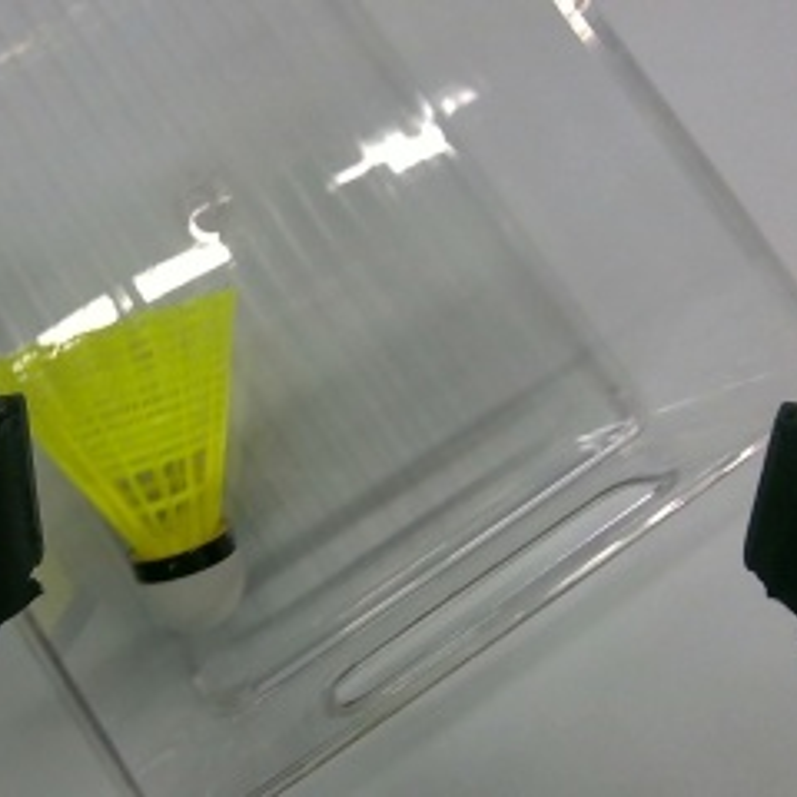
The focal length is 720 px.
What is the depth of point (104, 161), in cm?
21.7
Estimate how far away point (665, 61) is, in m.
0.230
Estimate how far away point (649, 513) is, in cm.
21.0
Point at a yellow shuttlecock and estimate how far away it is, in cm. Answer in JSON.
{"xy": [151, 436], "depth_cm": 18.5}
